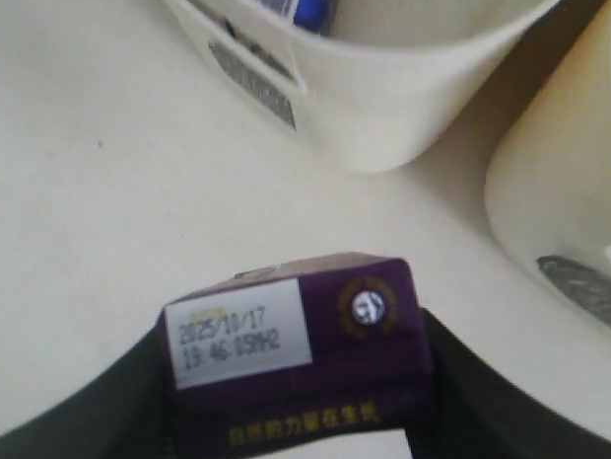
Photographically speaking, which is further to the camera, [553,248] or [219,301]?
[553,248]

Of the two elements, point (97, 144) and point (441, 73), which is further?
point (97, 144)

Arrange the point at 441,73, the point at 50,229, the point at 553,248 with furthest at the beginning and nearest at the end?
the point at 50,229, the point at 553,248, the point at 441,73

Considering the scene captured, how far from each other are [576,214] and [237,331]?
12.9 cm

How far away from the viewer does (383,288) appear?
0.279ft

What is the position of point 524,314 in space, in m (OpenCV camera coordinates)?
(0.108, 0.042, 0.243)

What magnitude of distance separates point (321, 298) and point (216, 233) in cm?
18.5

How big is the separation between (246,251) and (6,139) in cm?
15.7

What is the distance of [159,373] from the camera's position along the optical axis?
87 mm

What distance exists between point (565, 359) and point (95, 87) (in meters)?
0.289

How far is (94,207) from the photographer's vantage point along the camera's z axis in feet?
0.889

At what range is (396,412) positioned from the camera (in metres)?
0.085

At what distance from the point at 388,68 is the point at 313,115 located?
0.232 ft

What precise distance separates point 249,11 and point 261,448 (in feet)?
0.335

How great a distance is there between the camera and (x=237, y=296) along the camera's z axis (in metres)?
0.086

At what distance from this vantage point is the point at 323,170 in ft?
0.860

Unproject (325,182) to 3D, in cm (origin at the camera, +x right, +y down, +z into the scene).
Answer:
(1.1, -2.6, 26.1)

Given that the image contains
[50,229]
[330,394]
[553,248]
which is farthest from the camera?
[50,229]

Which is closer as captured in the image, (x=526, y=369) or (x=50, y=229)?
(x=526, y=369)

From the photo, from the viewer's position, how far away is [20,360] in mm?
263

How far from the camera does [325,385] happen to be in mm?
84

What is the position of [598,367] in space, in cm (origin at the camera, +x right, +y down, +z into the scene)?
(14.0, 6.6, 23.7)

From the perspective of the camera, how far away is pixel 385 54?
116 mm
